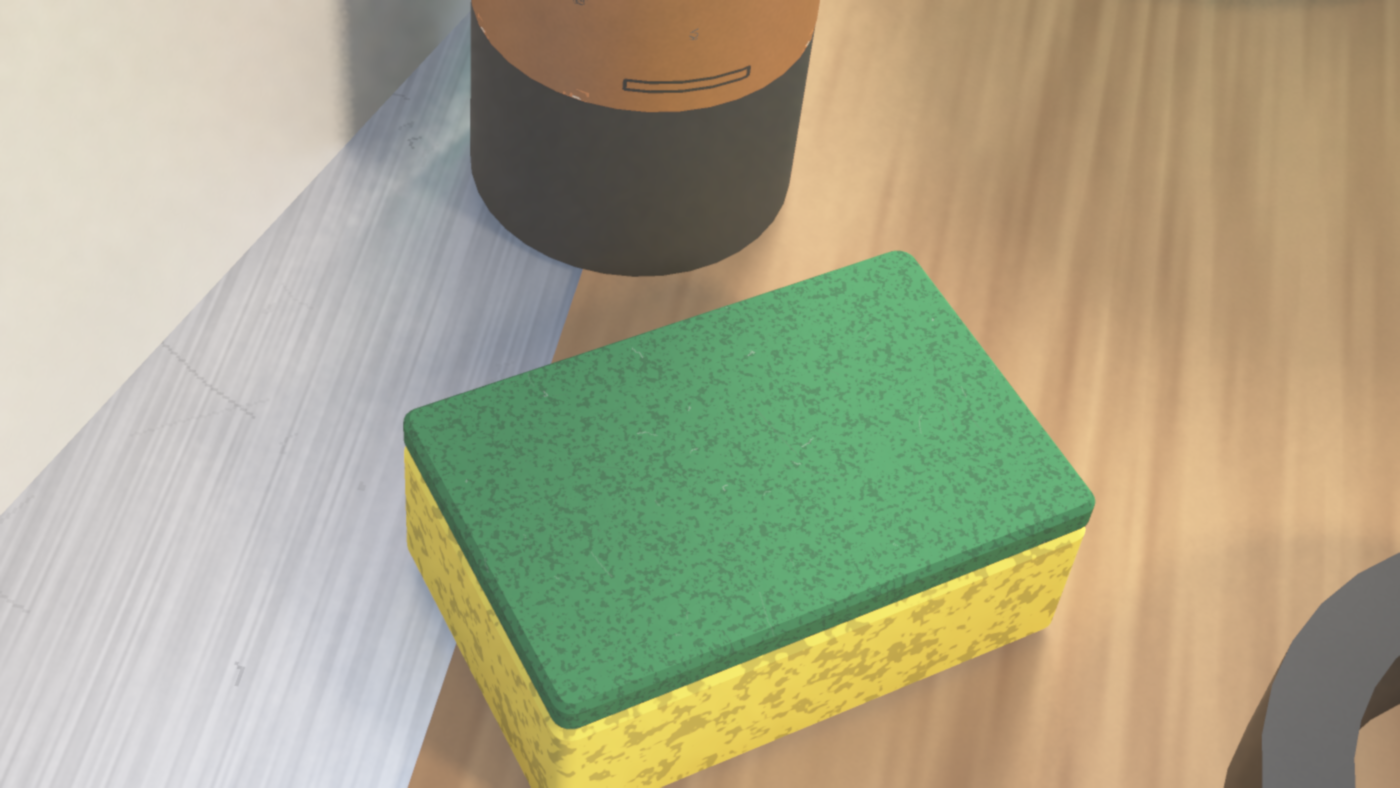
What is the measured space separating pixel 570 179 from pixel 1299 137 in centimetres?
15.1

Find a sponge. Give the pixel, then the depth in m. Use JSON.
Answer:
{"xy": [737, 525], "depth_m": 0.313}

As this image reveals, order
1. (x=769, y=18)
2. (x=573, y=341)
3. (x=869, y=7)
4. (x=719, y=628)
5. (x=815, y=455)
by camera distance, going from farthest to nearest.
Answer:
(x=869, y=7)
(x=573, y=341)
(x=769, y=18)
(x=815, y=455)
(x=719, y=628)

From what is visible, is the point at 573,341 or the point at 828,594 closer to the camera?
the point at 828,594

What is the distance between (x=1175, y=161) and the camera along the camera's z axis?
42.0 cm

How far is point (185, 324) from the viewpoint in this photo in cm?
37.5

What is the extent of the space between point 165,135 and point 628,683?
12.1cm

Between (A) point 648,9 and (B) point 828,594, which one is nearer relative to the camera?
(B) point 828,594

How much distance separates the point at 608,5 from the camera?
13.43 inches

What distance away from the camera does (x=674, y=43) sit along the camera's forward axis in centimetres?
34.7

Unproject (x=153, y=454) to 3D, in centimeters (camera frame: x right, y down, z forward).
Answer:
(-8.9, 1.0, 35.6)

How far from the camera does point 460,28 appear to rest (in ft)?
1.408

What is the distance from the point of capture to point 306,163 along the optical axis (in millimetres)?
394

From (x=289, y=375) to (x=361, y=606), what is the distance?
49mm

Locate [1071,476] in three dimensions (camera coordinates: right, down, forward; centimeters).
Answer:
(5.5, 1.2, 32.4)

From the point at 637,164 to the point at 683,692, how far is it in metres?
0.103

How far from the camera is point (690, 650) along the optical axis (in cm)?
29.9

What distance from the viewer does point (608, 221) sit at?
14.87 inches
